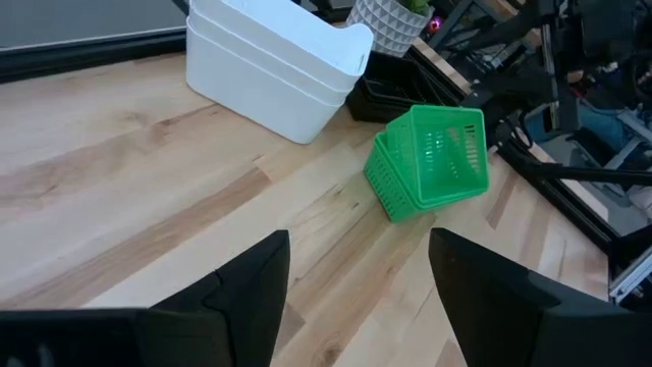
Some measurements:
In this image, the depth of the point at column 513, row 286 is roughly 6.6 centimeters.
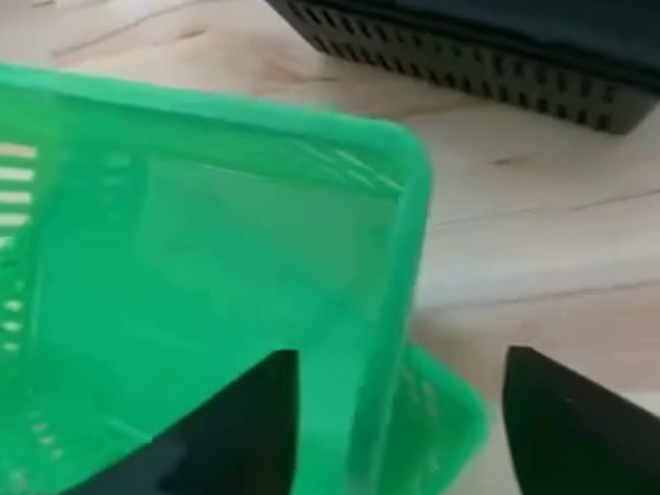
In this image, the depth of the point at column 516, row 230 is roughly 22.8 centimeters.
